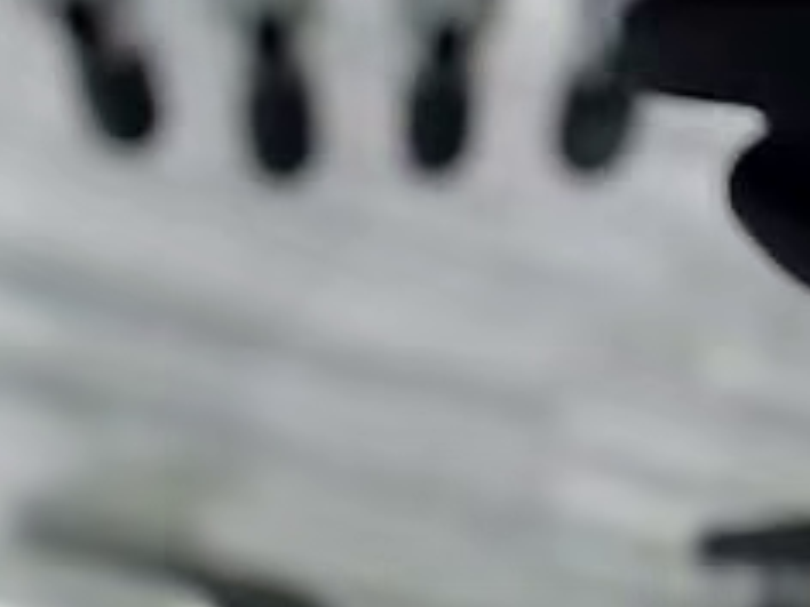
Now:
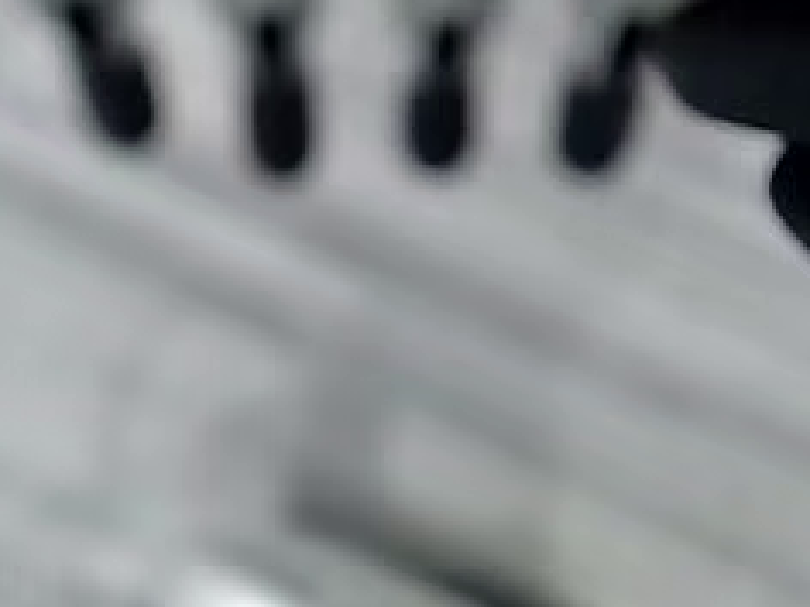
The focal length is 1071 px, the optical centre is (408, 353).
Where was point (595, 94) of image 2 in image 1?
on the gripper
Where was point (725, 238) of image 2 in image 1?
[377, 219]
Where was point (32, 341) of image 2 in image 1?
out of view
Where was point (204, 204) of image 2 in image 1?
out of view
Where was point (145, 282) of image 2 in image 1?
out of view
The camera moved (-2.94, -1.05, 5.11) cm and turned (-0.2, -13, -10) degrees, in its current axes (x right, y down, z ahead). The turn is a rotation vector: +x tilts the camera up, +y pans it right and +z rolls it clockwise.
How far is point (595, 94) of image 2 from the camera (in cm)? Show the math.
Same point in image 1: it moves with the camera, so can't triangulate
Depth: about 18.5 cm
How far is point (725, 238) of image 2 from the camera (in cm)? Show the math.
Same point in image 1: (377, 219)
Lens distortion: small
With the camera's turn undone = (377, 219) rotated by (0.2, 13, 10) degrees = (647, 230)
Shift in x = 647 - 725 = -78 px
Pixels from centre = 647 - 408 = 239 px
Depth = (focal length * move right - pixels from centre * move ahead) / shift = (1071 * (-2.94) - 239 * 5.11) / (-78) = (-3148.74 - 1221.29) / (-78) = -4370.03 / (-78) = 56.0 cm
